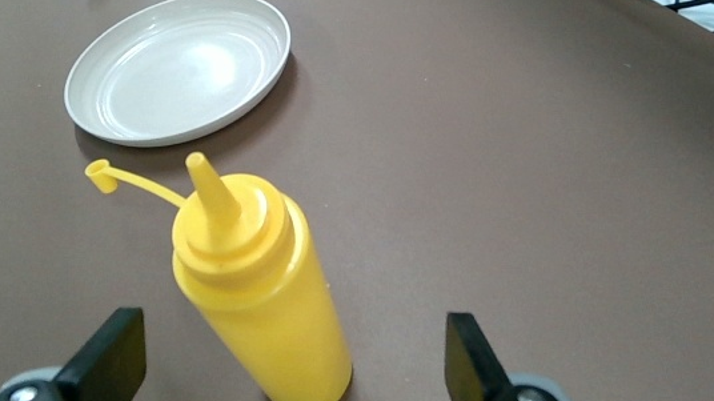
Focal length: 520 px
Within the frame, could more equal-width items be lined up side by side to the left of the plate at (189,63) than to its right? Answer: no
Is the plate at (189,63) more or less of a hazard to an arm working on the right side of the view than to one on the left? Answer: less
